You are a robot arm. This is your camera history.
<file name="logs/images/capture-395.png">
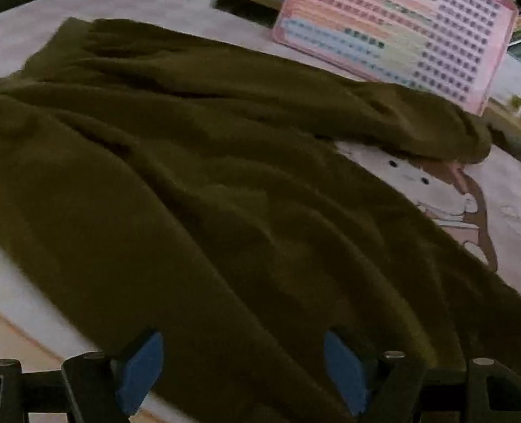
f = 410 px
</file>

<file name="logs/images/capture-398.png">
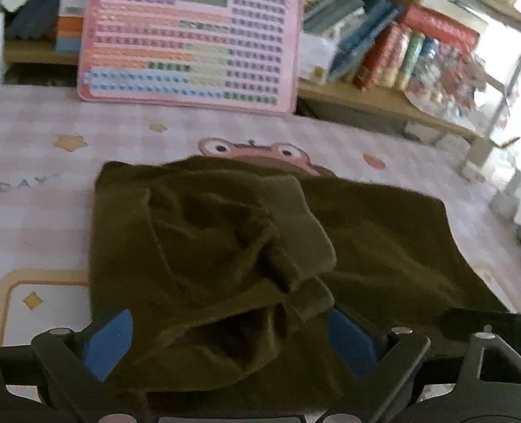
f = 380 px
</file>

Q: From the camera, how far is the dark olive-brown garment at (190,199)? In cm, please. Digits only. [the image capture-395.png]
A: 24.6
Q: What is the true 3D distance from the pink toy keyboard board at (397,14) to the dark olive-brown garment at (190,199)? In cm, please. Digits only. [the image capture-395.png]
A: 43.1
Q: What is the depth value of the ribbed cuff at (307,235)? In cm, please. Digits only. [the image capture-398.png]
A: 25.9
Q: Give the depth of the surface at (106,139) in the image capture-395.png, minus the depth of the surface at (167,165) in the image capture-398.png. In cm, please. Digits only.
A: -6.3
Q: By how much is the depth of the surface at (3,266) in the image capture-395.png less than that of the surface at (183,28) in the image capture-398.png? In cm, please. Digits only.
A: 26.4
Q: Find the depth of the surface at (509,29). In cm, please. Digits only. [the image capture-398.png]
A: 62.6
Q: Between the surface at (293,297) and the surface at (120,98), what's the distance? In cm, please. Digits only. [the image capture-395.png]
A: 19.3
